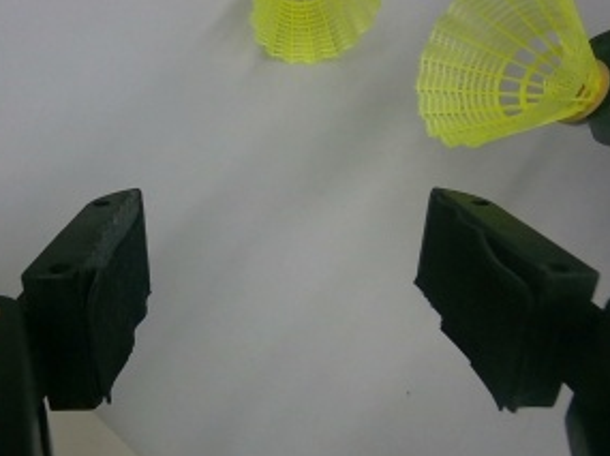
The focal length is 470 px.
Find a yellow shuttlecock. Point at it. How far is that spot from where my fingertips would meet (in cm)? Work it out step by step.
Where the fingertips would meet: at (294, 248), depth ≈ 11.2 cm
Yellow shuttlecock: at (311, 20), depth ≈ 26.1 cm
Ahead = object depth - fingertip depth = 26.1 - 11.2 = 14.9 cm
Right of the fingertips ≈ 2.3 cm
Down from the fingertips ≈ -12.6 cm
Total distance = √(ahead² + right² + down²) = √(14.9² + 2.3² + (-12.6)²) = 19.6 cm
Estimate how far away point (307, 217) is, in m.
0.244
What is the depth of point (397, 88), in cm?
26.5
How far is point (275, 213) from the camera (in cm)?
24.2
